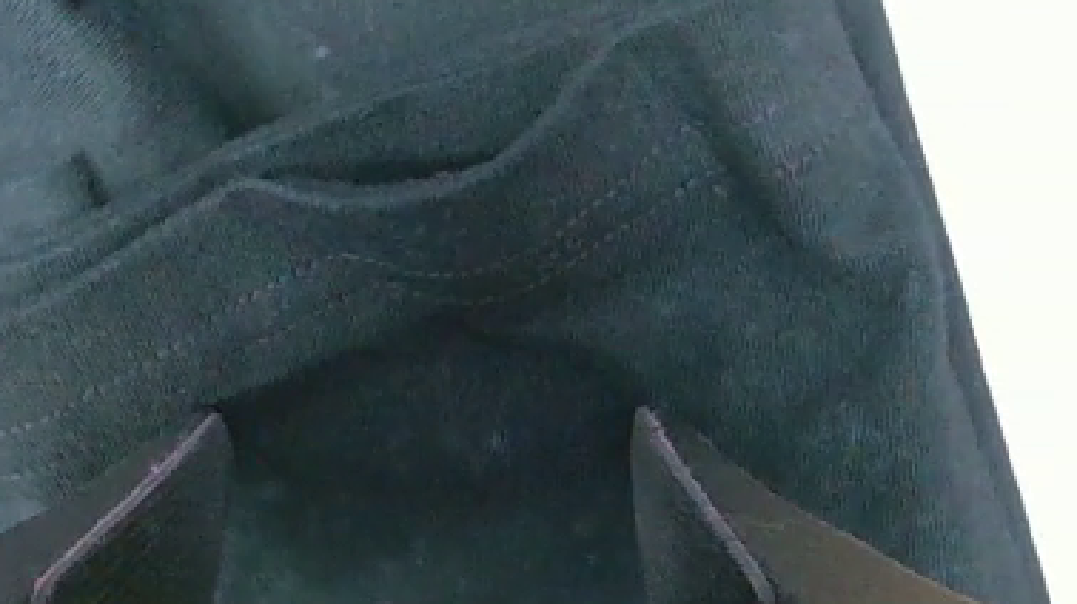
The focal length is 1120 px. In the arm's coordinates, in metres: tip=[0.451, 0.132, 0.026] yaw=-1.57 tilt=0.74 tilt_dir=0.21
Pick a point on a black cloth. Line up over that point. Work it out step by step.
Black cloth: pixel (311, 18)
Spot straight below the gripper: (423, 435)
Offset right in the image ≈ -0.012 m
Offset up in the image ≈ 0.054 m
Image right, in the arm's axes = (cos(yaw), sin(yaw)) = (cos(-1.57), sin(-1.57)) = (0.001, -1.000)
Image up, in the arm's axes = (-sin(yaw), cos(yaw)) = (1.000, 0.001)
Move = offset right × image right + offset up × image up = -0.012 × (0.001, -1.000) + 0.054 × (1.000, 0.001) = (0.054, 0.012) m
Goal = tip + move = (0.451, 0.132) + (0.054, 0.012) = (0.505, 0.144) m
Distance to move = √(0.054² + 0.012²) = 0.055 m
Lined up before moving (within 0.02 m)? 0.055 ≥ 0.02, so no
